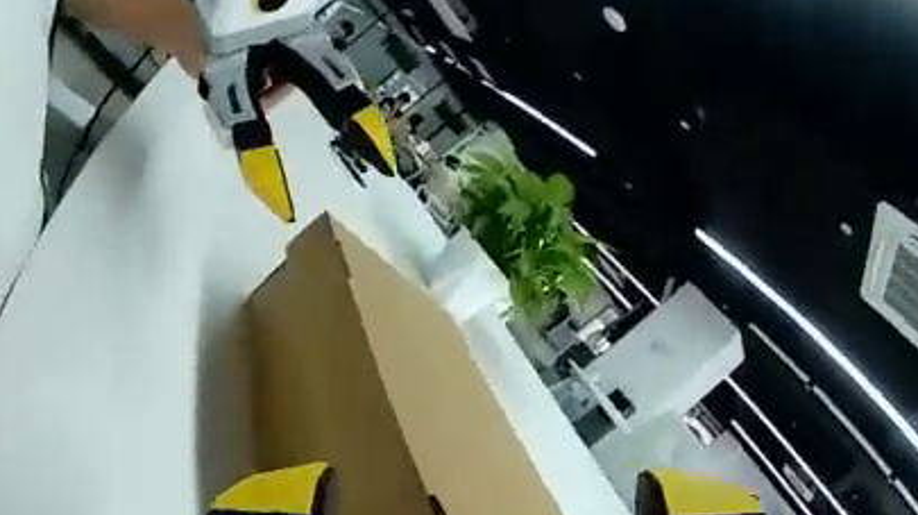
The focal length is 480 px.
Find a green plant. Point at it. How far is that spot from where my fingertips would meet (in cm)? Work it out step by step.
Where the fingertips would meet: pixel (510, 452), depth ≈ 12.8 cm
Green plant: pixel (515, 214), depth ≈ 83.2 cm
Forward = object depth − fingertip depth = 83.2 − 12.8 = 70.4 cm
Right of the fingertips ≈ 6.7 cm
Down from the fingertips ≈ -13.0 cm
Straight-line distance = √(forward² + right² + down²) = √(70.4² + 6.7² + (-13.0)²) = 71.9 cm
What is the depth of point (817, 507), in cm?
399.6
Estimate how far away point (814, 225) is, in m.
2.650
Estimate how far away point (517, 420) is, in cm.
75.0
